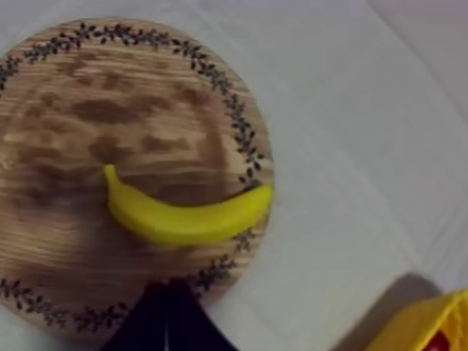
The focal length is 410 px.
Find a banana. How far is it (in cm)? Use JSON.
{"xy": [187, 219], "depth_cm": 32.3}
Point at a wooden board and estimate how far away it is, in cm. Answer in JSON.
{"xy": [28, 158], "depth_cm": 34.8}
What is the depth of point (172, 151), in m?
0.368
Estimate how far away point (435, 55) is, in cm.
44.0
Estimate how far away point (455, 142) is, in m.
0.426
